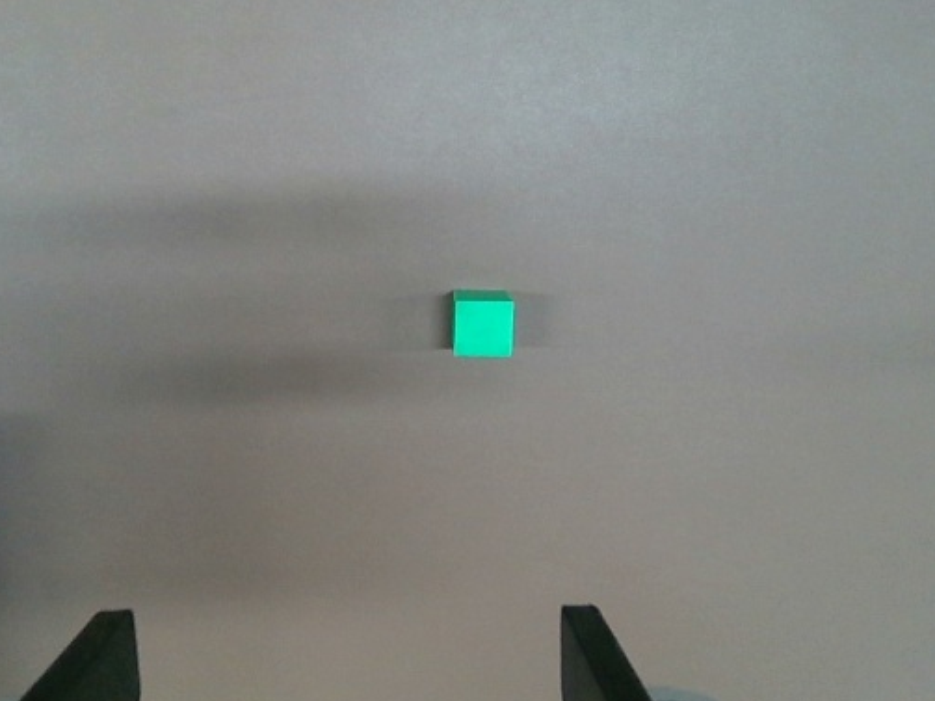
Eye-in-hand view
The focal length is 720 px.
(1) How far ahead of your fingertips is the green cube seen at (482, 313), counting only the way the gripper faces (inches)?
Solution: 11.1 in
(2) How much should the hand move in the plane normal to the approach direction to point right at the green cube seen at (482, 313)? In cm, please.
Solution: 6.4 cm right; 5.5 cm up
